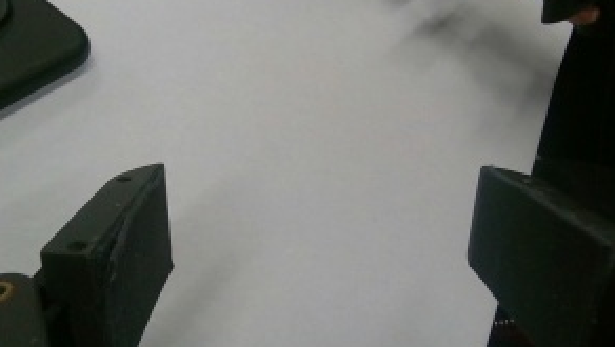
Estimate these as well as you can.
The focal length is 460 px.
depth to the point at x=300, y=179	204 millimetres
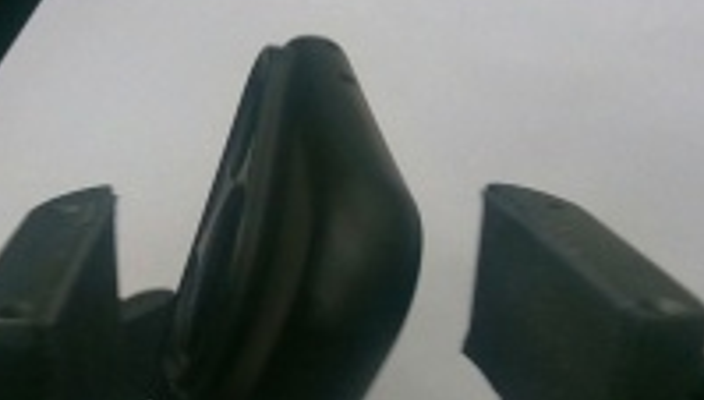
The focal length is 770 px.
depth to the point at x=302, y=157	95 millimetres
